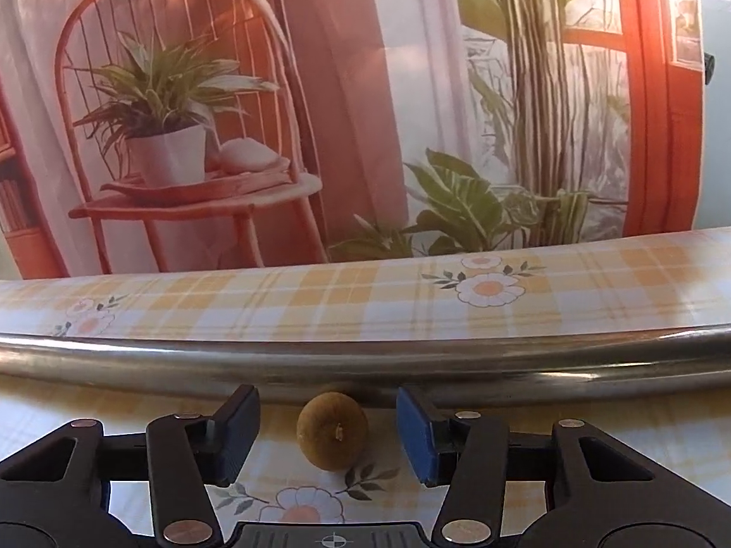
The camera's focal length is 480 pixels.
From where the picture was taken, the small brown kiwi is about 16.4 cm away.
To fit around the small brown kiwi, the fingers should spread 2.6 cm.
